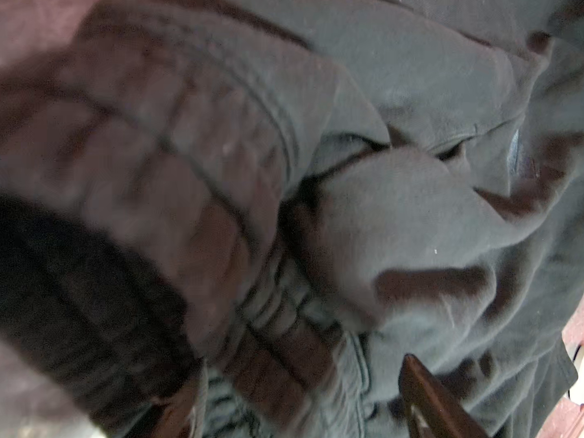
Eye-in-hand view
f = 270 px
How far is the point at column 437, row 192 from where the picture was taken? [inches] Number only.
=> 4.9
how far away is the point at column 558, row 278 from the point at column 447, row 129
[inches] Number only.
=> 7.4
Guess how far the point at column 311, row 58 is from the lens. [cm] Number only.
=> 8.9
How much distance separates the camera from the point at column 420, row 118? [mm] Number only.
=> 128
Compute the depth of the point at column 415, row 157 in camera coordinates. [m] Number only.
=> 0.119
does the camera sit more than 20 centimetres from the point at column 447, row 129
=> no
